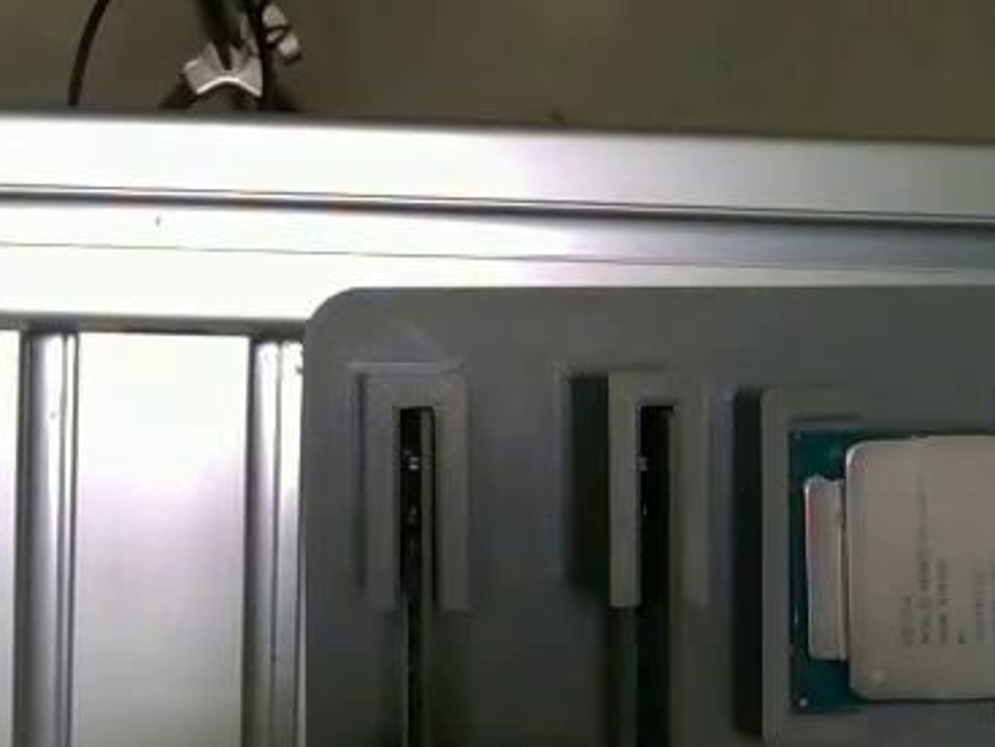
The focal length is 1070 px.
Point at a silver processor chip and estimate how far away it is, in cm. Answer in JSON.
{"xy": [958, 521], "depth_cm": 16.9}
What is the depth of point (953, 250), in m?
0.195
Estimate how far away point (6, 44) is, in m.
1.022
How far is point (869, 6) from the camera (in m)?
1.065
